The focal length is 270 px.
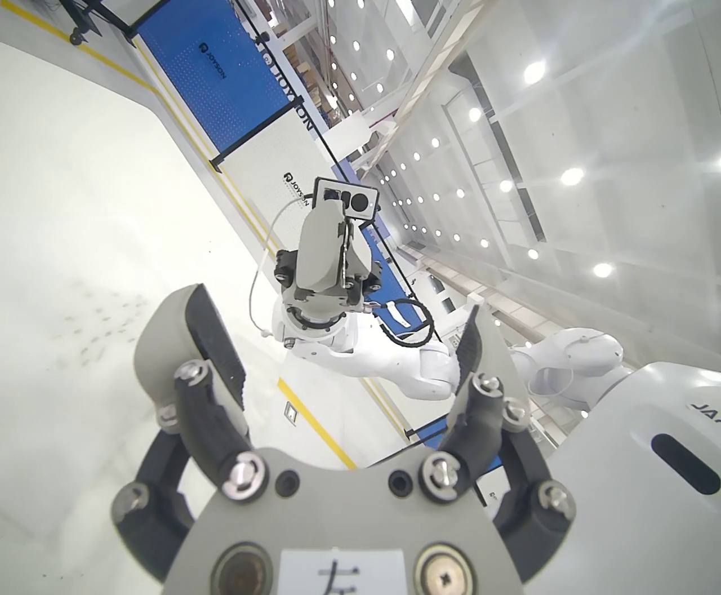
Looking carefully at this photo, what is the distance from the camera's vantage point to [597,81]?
276.2cm

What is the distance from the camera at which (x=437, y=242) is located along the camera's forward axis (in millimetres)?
7307

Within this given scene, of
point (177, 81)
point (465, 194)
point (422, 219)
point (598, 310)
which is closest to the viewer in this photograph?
point (177, 81)

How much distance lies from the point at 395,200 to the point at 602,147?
436.3cm

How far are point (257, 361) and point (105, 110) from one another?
47.2 cm

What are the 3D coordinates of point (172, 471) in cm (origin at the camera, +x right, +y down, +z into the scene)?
(-5.1, 4.9, 7.3)

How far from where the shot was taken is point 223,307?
0.445 meters

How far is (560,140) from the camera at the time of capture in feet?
11.554

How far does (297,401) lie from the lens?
2.036 metres

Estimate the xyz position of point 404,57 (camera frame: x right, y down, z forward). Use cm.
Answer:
(92.8, -416.9, 445.1)

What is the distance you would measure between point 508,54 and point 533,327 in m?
4.788

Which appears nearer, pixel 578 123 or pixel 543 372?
pixel 543 372

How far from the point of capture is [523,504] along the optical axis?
67 millimetres

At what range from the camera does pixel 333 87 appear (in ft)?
19.779

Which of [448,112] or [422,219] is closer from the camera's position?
[448,112]

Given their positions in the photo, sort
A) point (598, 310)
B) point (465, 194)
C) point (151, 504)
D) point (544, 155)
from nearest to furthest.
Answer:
point (151, 504) → point (544, 155) → point (598, 310) → point (465, 194)

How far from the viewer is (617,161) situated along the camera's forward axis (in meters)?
3.077

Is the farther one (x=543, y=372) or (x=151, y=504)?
(x=543, y=372)

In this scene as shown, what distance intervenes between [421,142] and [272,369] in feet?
22.096

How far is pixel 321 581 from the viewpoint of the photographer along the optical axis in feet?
0.144

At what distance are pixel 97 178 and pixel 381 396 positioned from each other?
415.3cm

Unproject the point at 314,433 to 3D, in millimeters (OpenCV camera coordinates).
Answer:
(-271, 1025, 2016)

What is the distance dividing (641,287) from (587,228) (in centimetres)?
114.6
